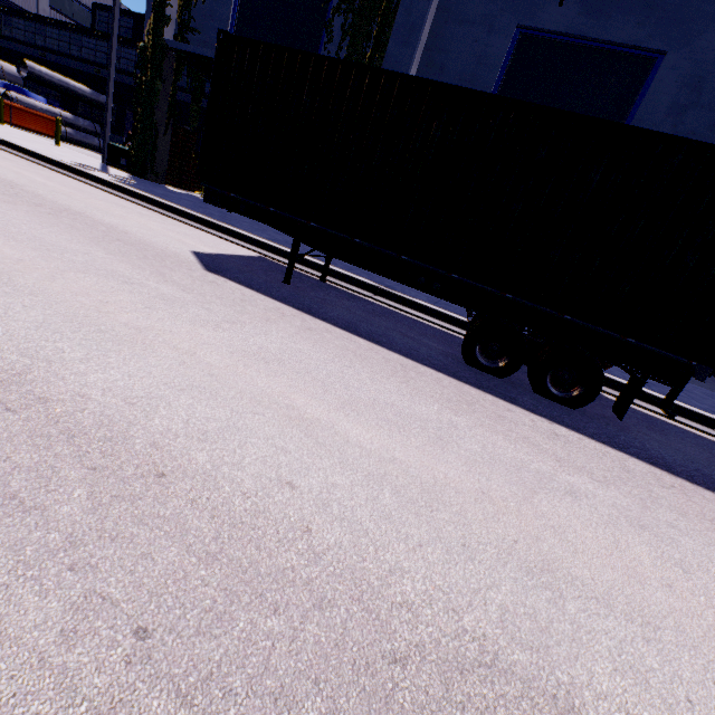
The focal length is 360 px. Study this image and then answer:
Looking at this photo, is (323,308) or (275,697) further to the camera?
(323,308)

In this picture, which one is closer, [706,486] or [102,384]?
[102,384]

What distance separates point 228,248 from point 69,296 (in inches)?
209

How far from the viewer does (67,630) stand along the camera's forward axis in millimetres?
1136

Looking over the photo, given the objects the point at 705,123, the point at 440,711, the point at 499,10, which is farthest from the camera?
the point at 499,10

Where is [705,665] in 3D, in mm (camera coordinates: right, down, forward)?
(1766, 1562, 1814)

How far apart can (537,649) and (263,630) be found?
1.22 metres

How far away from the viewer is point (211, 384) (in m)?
2.72

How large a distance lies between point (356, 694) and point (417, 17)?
14.9m

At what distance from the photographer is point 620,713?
4.78 ft

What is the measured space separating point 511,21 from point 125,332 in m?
13.6

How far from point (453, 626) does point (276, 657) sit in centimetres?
78

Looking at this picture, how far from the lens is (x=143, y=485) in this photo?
172 cm

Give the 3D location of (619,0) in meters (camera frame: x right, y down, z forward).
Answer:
(6.96, -9.48, 9.49)

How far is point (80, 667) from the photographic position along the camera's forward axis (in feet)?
3.51

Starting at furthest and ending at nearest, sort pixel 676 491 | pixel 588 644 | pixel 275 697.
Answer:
pixel 676 491
pixel 588 644
pixel 275 697

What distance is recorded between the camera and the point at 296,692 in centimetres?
118

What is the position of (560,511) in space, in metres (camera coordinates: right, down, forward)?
(1.52, 1.15, 2.68)

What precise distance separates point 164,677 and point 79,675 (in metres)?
0.23

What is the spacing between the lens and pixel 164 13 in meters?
13.4

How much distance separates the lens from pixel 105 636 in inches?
45.4

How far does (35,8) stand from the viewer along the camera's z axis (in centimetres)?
3456

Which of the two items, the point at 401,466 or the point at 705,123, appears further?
the point at 705,123
